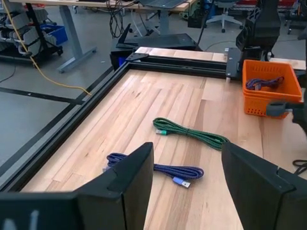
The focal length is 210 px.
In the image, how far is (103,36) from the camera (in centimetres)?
378.2

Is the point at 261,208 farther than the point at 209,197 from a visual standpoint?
No

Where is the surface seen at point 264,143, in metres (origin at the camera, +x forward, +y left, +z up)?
(0.391, -0.220, -0.056)

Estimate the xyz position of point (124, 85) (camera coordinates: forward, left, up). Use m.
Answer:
(0.601, 0.079, 0.085)

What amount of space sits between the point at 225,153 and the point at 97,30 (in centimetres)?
437.5

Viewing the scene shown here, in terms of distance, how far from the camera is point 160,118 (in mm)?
452

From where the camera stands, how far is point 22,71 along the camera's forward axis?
287.6 centimetres

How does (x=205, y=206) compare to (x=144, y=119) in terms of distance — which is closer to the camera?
(x=205, y=206)

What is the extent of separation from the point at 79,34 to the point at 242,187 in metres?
4.31

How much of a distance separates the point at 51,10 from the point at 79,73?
6.063 feet

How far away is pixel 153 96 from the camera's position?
54.7 centimetres

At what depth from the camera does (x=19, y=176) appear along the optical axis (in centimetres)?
36.2

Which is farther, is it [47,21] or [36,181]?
[47,21]

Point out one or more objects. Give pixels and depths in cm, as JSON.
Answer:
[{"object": "orange bin", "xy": [270, 86], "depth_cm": 47.8}]

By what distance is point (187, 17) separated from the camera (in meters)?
2.02

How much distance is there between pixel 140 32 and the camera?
3.33m

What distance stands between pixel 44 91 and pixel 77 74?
1.514 ft

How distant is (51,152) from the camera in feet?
1.36
